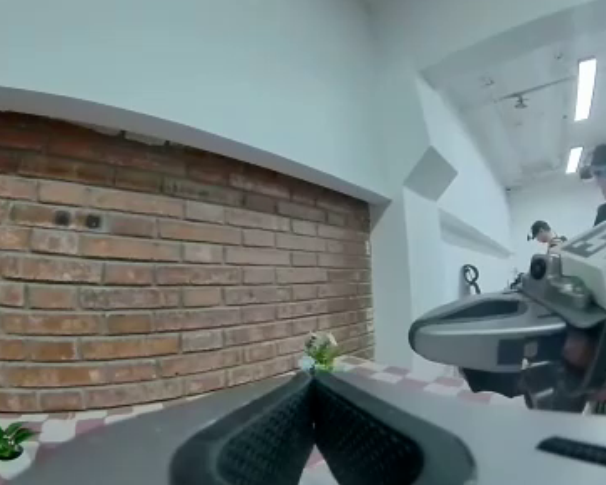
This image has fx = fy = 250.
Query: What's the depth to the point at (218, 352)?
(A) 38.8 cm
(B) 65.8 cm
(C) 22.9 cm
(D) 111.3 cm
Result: B
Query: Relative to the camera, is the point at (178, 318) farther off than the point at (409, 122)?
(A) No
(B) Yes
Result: A
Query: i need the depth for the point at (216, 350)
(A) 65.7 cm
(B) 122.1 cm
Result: A
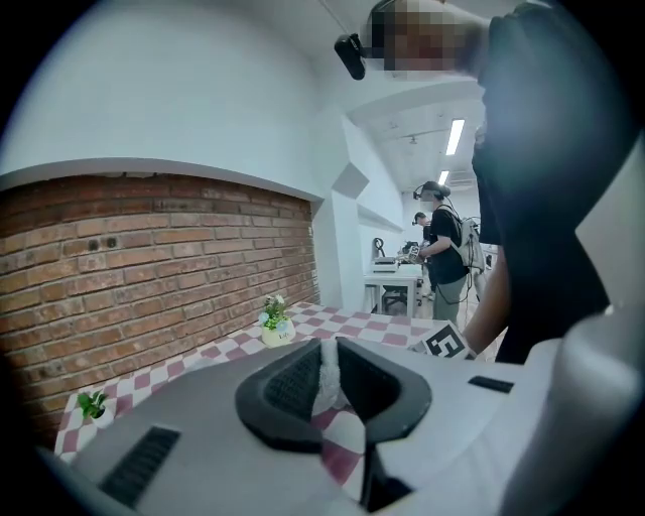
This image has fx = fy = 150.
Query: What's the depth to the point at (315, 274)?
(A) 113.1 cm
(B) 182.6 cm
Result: A
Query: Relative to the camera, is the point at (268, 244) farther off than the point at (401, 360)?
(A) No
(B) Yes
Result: B
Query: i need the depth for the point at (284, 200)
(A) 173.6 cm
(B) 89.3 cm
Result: B
